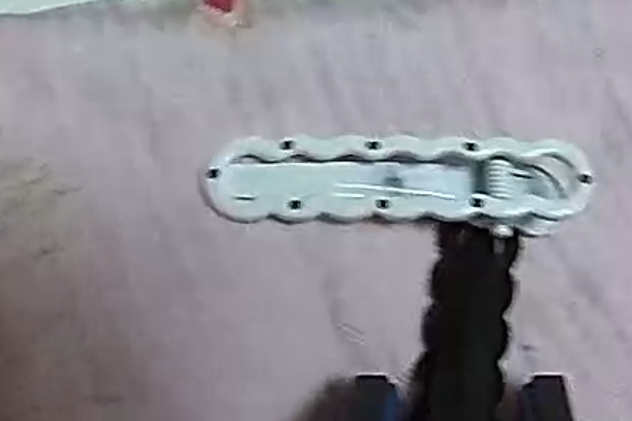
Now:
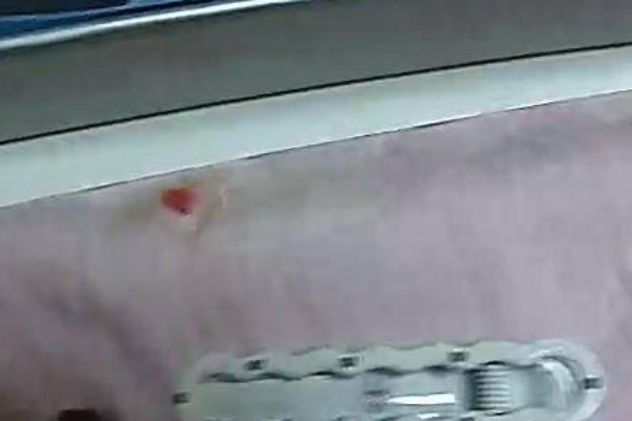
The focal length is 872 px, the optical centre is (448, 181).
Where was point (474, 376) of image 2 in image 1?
[482, 167]
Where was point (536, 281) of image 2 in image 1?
[530, 95]
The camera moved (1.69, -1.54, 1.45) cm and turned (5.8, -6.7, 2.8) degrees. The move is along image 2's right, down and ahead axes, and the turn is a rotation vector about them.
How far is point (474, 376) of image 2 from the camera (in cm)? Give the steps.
Match in image 1: (482, 167)
Lens distortion: small
With the camera's turn undone = (482, 167) rotated by (-5.8, 6.7, -2.8) degrees = (587, 252)
Parallax in y = 252 − 376 = -124 px
Pixels from centre = 252 − 181 = 71 px
Depth = (focal length × move down − pixels from centre × move ahead) / parallax = (872 × (-1.54) − 71 × 1.45) / (-124) = (-1342.88 − 102.95) / (-124) = -1445.83 / (-124) = 11.7 cm
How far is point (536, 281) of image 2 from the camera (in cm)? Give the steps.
Match in image 1: (530, 95)
Lens distortion: small
With the camera's turn undone = (530, 95) rotated by (-5.8, 6.7, -2.8) degrees = (632, 176)
Parallax in y = 176 − 281 = -105 px
Pixels from centre = 176 − 181 = -5 px
Depth = (focal length × move down − pixels from centre × move ahead) / parallax = (872 × (-1.54) − (-5) × 1.45) / (-105) = (-1342.88 − (-7.25)) / (-105) = -1335.63 / (-105) = 12.7 cm
